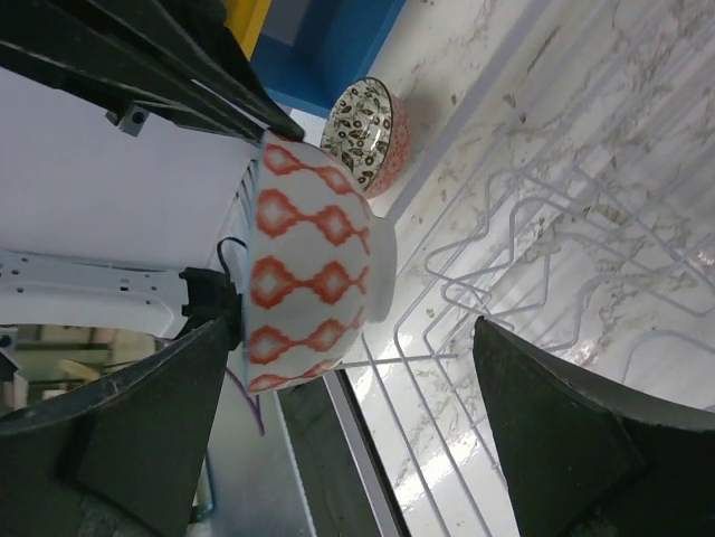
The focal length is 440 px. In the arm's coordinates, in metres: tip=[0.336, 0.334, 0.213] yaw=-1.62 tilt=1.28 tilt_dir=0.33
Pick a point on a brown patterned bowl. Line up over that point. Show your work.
Brown patterned bowl: at (365, 133)
Spot straight below the gripper: (597, 348)
Offset right in the picture ~ -0.197 m
Offset up in the picture ~ 0.230 m
Picture right, in the arm's axes = (cos(yaw), sin(yaw)) = (cos(-1.62), sin(-1.62)) = (-0.049, -0.999)
Picture up, in the arm's axes = (-sin(yaw), cos(yaw)) = (0.999, -0.049)
Move = offset right * picture right + offset up * picture up = -0.197 * (-0.049, -0.999) + 0.230 * (0.999, -0.049) = (0.239, 0.186) m
Goal = tip + move = (0.336, 0.334) + (0.239, 0.186) = (0.575, 0.520) m
Length of the move = sqrt(0.239**2 + 0.186**2) = 0.303 m
Lined up before the move (within 0.02 m)? 0.303 >= 0.02, so no
